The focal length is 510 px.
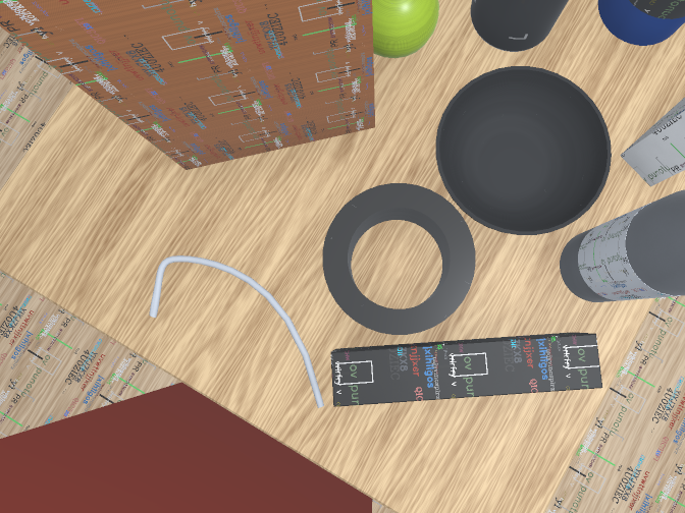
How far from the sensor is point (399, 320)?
370mm

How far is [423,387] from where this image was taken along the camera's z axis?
1.193 feet

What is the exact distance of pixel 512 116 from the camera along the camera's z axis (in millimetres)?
425

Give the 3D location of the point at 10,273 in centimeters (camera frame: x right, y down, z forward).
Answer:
(-27.5, 1.4, 44.6)

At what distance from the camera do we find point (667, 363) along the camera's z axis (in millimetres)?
1268

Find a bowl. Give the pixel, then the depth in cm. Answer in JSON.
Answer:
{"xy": [523, 151], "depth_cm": 42.3}

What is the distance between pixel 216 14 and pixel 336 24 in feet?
0.211

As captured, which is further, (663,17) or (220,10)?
(663,17)

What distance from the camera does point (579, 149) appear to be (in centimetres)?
40.6

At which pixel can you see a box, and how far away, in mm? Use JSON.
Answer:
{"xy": [465, 368], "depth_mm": 363}

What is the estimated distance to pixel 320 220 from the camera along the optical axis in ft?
1.419

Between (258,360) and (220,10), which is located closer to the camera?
(220,10)

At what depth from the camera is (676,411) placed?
1.252 metres

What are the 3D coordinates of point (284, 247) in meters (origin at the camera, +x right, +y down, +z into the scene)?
(-0.048, -0.007, 0.432)

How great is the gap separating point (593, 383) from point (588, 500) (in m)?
1.119

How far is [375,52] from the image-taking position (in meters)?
0.420

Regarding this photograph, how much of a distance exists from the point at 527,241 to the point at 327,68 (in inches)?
8.52

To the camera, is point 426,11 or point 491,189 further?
point 491,189

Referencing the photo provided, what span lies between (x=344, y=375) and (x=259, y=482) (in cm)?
71.1
